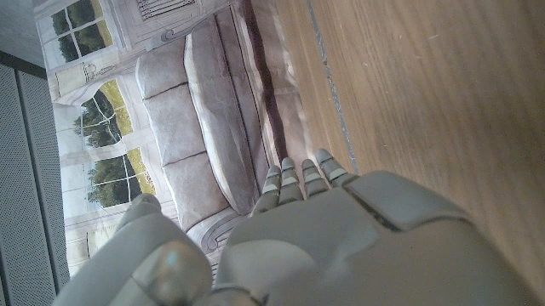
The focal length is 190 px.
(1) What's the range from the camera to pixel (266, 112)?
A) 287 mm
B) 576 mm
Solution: B) 576 mm
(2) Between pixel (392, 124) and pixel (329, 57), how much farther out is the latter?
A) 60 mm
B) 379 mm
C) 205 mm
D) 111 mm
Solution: D) 111 mm
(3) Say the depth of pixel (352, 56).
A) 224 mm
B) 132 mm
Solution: A) 224 mm
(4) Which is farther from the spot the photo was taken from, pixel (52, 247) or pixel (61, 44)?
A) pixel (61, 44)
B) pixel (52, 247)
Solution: B) pixel (52, 247)
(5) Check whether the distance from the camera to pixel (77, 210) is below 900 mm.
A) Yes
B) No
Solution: A) Yes
